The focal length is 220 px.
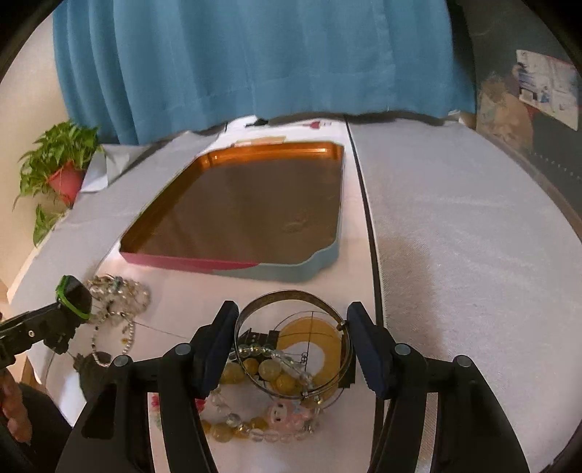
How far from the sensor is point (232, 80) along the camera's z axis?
1.516ft

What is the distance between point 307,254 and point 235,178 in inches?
7.72

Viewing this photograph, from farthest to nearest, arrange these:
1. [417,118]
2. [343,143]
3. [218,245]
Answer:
[417,118] > [343,143] > [218,245]

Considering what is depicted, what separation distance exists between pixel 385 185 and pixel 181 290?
24.0 cm

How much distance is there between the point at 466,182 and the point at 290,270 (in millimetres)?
260

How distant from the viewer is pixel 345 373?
10.7 cm

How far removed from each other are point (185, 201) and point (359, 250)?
0.242m

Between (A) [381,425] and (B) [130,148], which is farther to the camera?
(B) [130,148]

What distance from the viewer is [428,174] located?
245mm

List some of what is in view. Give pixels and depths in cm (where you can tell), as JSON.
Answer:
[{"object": "potted plant", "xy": [62, 171]}, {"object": "grey cloth", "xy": [455, 237], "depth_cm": 16.5}, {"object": "thin metal bangle", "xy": [291, 295]}, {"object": "blue curtain", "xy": [255, 55], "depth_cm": 35.3}]

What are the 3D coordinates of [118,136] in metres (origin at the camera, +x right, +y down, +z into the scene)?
(-0.575, -0.367, 0.514)

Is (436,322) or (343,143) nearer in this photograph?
(436,322)

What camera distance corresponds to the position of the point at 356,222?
199 mm

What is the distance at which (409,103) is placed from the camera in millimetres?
397

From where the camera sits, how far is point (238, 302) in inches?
6.22

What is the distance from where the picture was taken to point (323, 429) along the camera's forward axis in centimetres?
8.9

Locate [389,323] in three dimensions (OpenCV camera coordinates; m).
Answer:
(0.062, 0.049, 0.127)

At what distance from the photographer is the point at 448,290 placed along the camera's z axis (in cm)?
13.3
